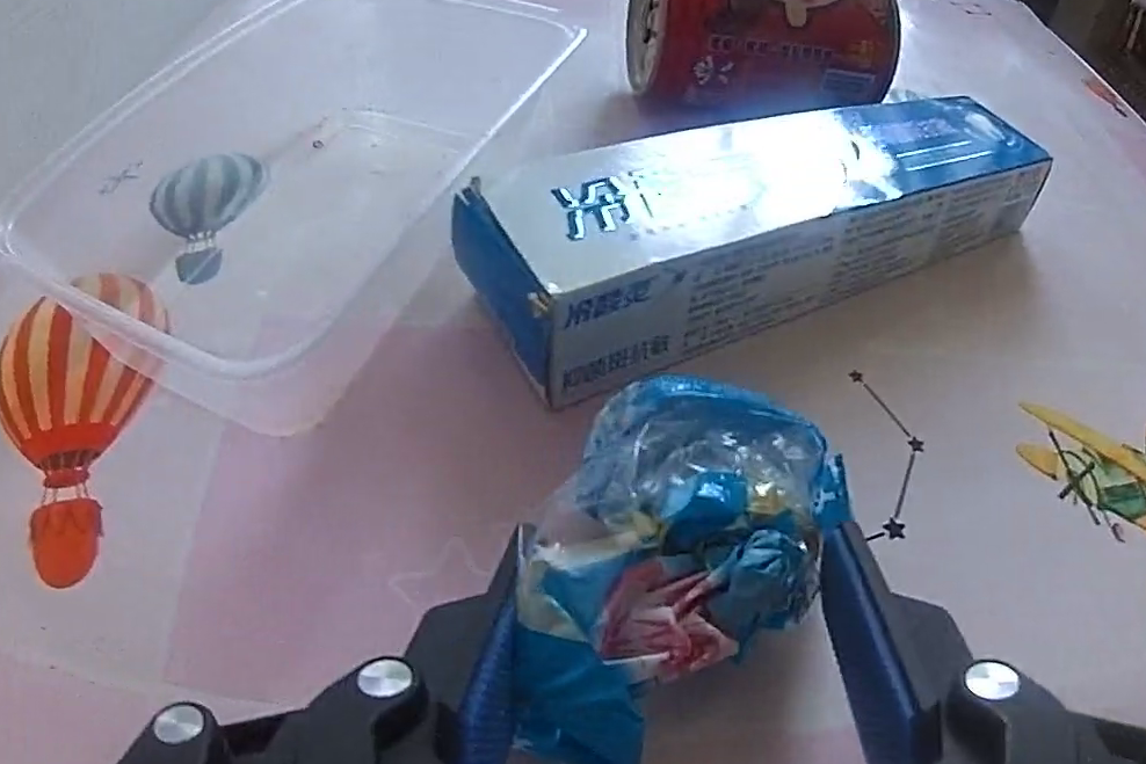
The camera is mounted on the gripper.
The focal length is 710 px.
How wide is the long blue toothpaste box from the gripper's point of view? Use centimeters. No need to be exact.
6
Of the crumpled blue wrapper and the table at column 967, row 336, which lies nearer to the camera?
crumpled blue wrapper
Along the viewing direction, how far away is the red can? Use centimeters. No need to be exact.
21
